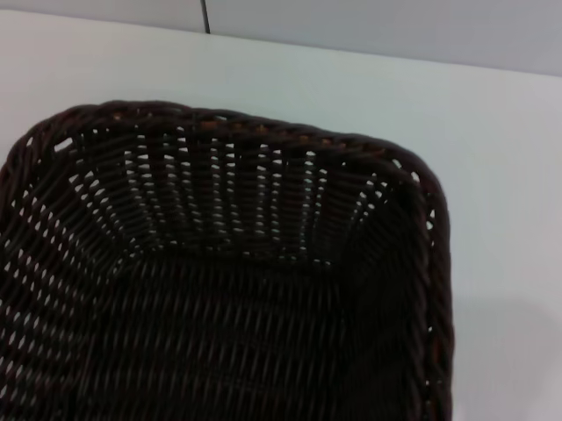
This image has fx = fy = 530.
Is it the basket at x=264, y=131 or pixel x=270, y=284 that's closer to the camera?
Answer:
The basket at x=264, y=131.
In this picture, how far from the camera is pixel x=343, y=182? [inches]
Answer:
10 in.
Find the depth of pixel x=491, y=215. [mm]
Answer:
347 mm.
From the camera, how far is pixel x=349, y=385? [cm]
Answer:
28 cm.
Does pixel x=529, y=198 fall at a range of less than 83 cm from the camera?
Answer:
Yes.
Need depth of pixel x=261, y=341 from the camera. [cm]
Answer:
30 cm.
